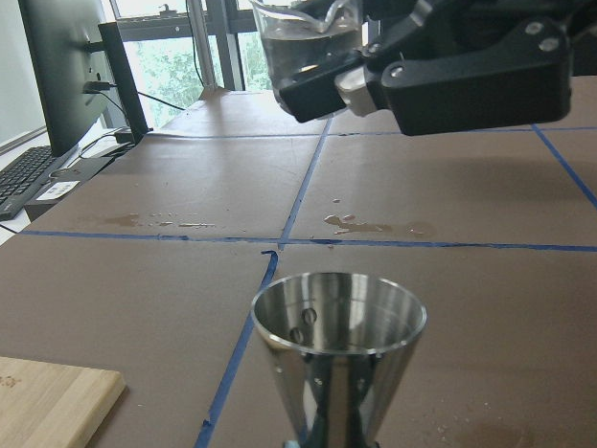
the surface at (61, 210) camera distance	70.7 centimetres.
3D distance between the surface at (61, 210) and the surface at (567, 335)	70.0 centimetres.
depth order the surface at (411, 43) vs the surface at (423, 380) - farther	The surface at (423, 380).
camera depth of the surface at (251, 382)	37.7 centimetres.
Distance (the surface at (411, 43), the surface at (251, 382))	30.5 centimetres.
